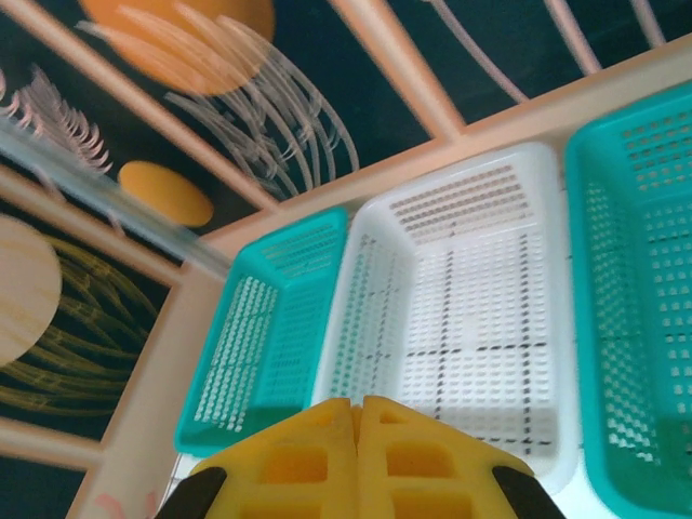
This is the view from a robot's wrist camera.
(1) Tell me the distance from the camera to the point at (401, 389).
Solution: 52.2 cm
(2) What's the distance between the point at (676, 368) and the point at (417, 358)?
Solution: 25.8 cm
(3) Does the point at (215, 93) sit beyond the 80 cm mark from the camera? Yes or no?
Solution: no
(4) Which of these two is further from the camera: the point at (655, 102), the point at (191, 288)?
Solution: the point at (191, 288)
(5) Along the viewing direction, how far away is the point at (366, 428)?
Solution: 7.5 cm
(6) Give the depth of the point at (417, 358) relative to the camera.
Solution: 53.1 cm
